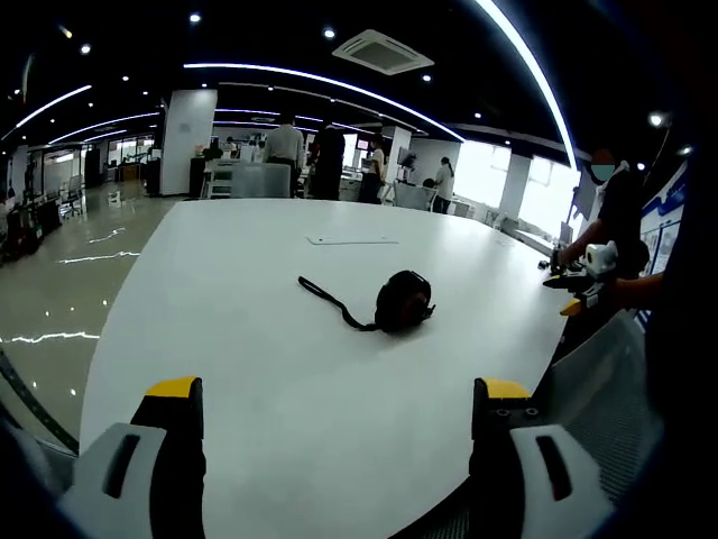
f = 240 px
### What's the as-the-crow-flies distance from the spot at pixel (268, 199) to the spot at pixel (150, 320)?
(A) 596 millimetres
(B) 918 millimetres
(B) 918 millimetres

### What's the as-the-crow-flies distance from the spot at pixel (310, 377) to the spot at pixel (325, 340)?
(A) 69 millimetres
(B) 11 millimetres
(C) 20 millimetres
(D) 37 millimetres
(A) 69 millimetres

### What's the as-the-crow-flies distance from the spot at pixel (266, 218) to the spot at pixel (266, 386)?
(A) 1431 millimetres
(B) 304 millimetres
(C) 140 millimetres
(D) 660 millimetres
(D) 660 millimetres

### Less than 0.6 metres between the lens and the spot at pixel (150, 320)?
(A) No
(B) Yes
(B) Yes

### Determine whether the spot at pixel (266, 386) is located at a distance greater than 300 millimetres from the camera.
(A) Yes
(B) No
(B) No

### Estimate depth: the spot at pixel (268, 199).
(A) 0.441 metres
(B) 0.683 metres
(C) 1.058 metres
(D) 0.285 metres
(C) 1.058 metres

